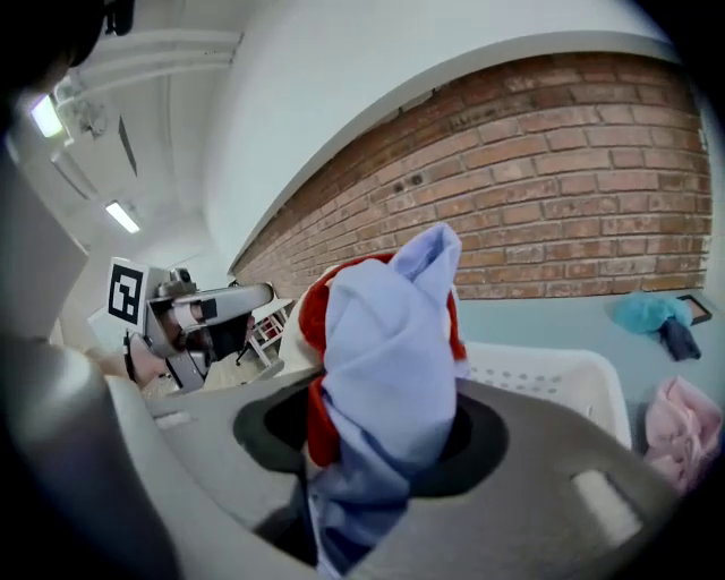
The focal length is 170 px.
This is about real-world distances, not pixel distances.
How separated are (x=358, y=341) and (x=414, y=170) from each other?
0.594m

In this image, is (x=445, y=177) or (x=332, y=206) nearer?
(x=445, y=177)

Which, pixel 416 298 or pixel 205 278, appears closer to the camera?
pixel 416 298

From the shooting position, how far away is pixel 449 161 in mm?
411

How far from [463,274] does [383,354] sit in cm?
58.5

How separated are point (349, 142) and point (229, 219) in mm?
1728

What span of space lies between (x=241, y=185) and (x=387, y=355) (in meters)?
1.509

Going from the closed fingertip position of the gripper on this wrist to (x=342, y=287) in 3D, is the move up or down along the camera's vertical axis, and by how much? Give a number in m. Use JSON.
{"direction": "up", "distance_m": 0.052}

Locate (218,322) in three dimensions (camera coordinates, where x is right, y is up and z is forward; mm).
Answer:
(-148, -37, 139)

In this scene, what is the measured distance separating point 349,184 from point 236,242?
1700mm

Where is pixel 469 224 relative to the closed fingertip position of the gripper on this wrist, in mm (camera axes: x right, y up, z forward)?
(325, 239, 358)

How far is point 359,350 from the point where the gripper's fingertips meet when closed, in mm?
43

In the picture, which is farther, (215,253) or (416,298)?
(215,253)

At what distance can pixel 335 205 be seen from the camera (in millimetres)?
745

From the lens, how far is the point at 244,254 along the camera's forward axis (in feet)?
6.764

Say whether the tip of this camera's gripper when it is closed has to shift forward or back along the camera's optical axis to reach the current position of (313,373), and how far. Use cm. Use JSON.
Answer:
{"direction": "back", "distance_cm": 1.8}

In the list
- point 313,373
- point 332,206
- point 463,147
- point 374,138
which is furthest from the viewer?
point 332,206

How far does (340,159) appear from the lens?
61.5 cm

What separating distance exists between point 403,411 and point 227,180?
77.22 inches

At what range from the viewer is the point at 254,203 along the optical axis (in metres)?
0.968

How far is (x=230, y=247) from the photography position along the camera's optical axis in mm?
1921

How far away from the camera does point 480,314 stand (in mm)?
480

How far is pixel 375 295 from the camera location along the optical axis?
7.7 cm

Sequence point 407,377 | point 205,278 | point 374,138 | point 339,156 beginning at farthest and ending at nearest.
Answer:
point 205,278 → point 339,156 → point 374,138 → point 407,377

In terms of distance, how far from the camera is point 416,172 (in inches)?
19.10

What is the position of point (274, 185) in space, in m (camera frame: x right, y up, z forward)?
(-0.468, 0.515, 0.748)

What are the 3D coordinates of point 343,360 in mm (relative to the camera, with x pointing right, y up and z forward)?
(-10, -34, 74)
